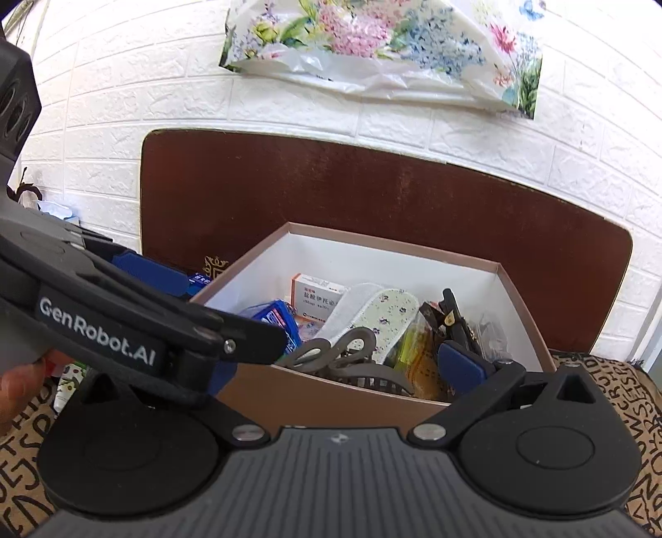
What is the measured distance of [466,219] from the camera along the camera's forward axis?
39.2cm

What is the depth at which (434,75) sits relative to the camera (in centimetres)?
33.4

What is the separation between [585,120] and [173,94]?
0.69 metres

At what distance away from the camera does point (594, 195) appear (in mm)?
370

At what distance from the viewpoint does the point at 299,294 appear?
396 mm

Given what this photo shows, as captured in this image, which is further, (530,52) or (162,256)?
(162,256)

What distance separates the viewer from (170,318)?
2.65 inches

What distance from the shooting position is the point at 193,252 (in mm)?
492

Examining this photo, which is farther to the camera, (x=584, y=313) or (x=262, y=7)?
(x=584, y=313)

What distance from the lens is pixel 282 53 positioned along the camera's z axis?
34.0 centimetres

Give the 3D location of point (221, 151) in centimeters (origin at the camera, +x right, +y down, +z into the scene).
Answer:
(-17.8, -17.7, 42.3)

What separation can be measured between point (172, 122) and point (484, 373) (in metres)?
0.56

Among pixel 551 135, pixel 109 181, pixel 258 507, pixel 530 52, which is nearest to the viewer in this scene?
pixel 258 507

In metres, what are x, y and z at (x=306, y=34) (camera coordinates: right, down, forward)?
(-0.044, -0.319, 0.333)

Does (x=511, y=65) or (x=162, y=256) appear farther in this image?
(x=162, y=256)

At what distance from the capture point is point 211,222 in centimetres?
46.6

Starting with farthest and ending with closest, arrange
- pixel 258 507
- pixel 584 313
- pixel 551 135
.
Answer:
pixel 584 313 > pixel 551 135 > pixel 258 507

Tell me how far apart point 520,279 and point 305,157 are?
35.8cm

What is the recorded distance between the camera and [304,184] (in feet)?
1.37

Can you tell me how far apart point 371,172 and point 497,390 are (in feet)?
1.19

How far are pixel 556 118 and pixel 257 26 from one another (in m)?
0.45

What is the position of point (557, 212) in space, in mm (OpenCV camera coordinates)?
(315, -79, 359)

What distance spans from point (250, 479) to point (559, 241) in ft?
1.57
